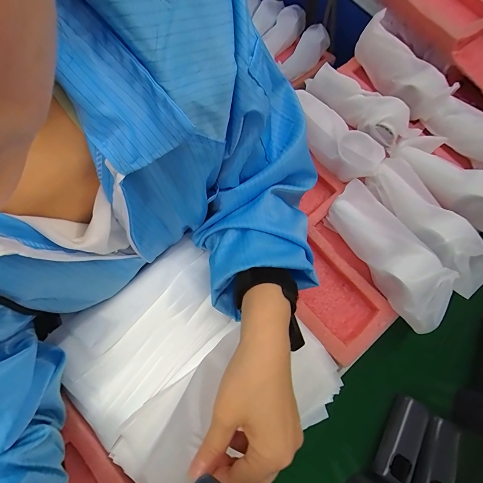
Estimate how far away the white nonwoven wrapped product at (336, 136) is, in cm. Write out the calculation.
Opposite edges: (295, 91), (385, 155)
True span ≈ 16.1 cm
Span in the image = √((385 - 295)² + (155 - 91)²) = 110 px
Focal length ≈ 280 px
Distance = focal length × true span / span in the image = 280 × 16.1 / 110 = 41.0 cm
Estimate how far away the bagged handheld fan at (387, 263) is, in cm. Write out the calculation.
Opposite edges: (334, 200), (445, 312)
True span ≈ 21.0 cm
Span in the image = √((445 - 334)² + (312 - 200)²) = 158 px
Distance = focal length × true span / span in the image = 280 × 21.0 / 158 = 37.2 cm
